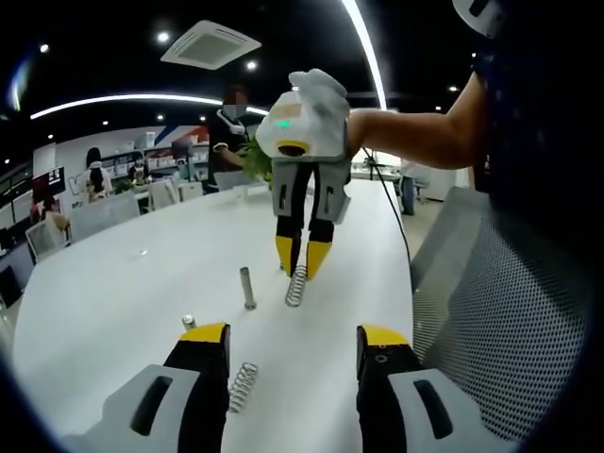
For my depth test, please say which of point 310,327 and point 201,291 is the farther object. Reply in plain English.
I'd go with point 201,291.
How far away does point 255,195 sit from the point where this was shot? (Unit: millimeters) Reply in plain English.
That's 1090 millimetres.
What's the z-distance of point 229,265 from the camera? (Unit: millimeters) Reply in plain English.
Point 229,265 sits about 354 millimetres away.
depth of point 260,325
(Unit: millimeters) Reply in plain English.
That's 216 millimetres.
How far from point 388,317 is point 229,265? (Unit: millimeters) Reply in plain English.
Close to 281 millimetres.
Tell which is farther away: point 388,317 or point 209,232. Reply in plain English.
The more distant is point 209,232.
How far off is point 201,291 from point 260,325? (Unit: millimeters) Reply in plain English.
Close to 122 millimetres.
